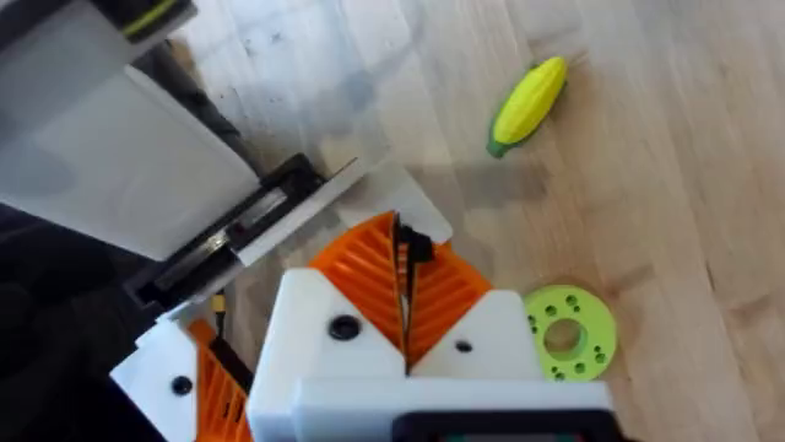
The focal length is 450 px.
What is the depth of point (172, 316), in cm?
22.2
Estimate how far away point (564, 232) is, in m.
0.391
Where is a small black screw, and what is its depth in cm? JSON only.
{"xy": [412, 249], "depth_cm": 18.1}
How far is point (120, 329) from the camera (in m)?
0.398
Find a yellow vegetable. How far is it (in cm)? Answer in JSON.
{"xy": [529, 103], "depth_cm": 35.1}
